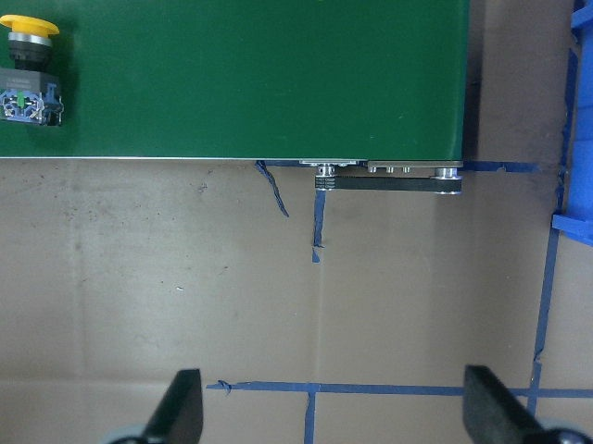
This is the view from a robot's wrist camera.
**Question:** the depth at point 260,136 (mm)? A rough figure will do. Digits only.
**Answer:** 354

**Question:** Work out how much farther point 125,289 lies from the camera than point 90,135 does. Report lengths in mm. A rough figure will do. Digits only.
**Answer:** 92

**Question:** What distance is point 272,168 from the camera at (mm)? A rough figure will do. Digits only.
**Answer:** 428

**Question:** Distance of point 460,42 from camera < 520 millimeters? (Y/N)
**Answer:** Y

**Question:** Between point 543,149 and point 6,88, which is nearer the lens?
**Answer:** point 6,88

